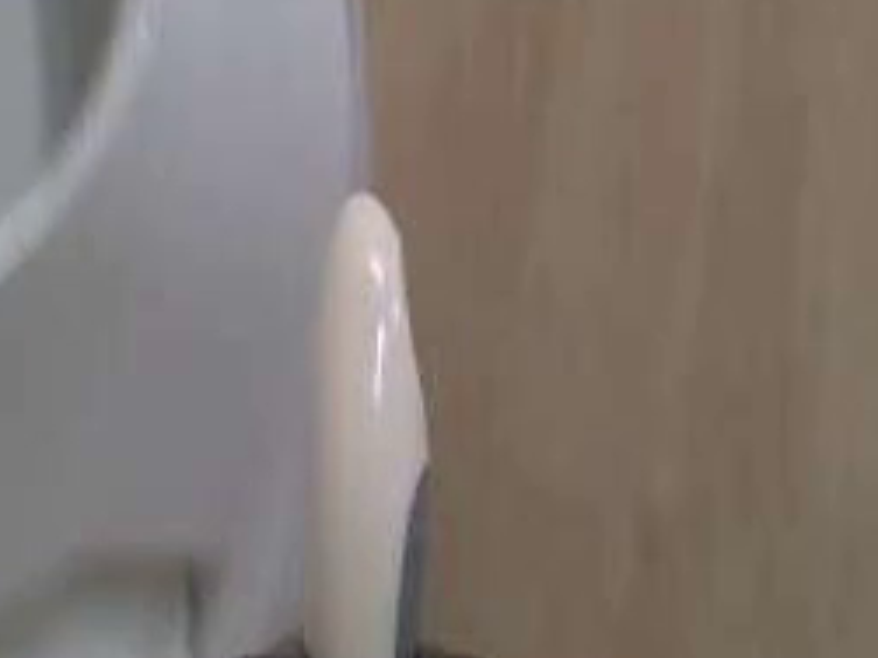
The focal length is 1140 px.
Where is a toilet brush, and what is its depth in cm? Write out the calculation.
Pixel: (365, 495)
Edge pixels: (310, 503), (422, 510)
Span in pixels = sqrt((422 - 310)**2 + (510 - 503)**2) = 112 px
True span ~ 1.9 cm
Depth = focal length * true span / span in pixels = 1140 * 1.9 / 112 = 19.3 cm
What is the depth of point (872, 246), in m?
0.550
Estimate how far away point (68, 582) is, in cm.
29.5
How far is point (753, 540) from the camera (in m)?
0.573
